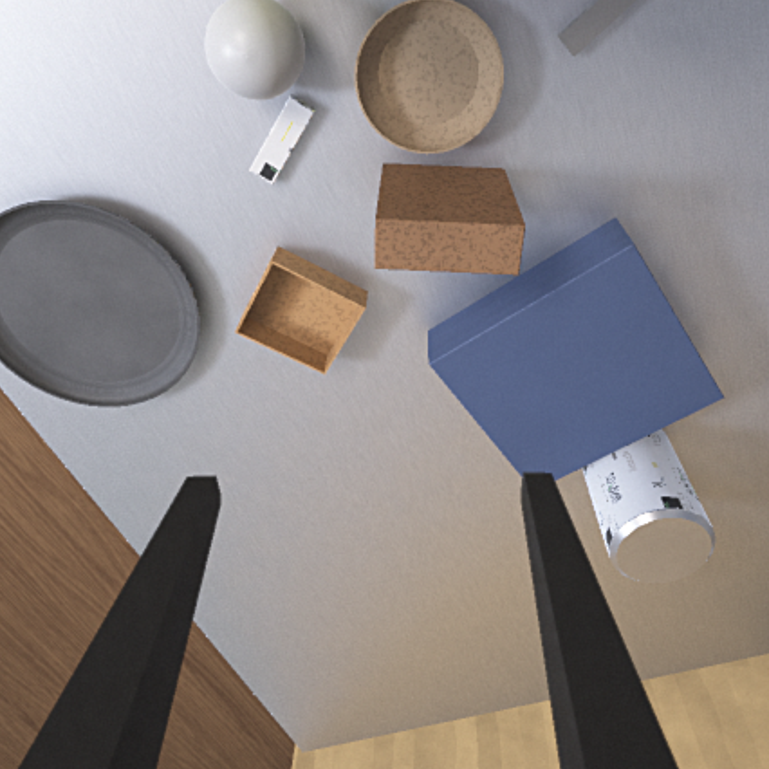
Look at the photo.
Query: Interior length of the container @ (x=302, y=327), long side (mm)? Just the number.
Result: 70
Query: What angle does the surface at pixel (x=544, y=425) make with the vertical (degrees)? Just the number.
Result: 90
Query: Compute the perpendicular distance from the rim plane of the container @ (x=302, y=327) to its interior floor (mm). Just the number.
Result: 24
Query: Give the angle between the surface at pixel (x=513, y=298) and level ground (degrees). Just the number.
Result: 90
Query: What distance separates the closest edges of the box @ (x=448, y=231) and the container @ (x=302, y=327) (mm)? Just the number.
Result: 63
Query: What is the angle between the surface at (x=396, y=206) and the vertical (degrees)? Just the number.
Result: 0
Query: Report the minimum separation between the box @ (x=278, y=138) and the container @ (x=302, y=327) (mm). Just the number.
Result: 47
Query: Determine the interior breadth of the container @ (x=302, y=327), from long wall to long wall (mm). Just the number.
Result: 62
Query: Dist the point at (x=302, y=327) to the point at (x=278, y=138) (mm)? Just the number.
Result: 145
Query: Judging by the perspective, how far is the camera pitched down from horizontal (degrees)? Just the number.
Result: 55
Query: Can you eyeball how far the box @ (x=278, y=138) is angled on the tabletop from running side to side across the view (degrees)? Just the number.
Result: 58
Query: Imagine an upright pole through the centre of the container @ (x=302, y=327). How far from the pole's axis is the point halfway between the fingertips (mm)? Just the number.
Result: 161
